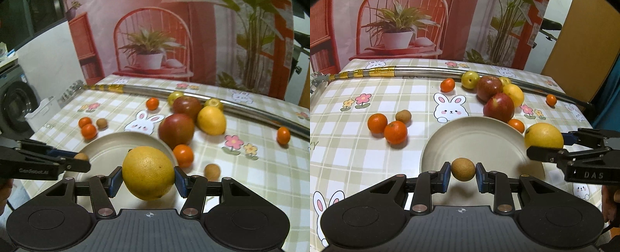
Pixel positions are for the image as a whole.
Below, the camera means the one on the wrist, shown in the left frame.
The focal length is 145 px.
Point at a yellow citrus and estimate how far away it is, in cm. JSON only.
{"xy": [148, 172], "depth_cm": 11.6}
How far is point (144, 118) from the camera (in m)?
0.356
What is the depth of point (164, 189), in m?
0.119
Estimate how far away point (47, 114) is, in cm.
100.8
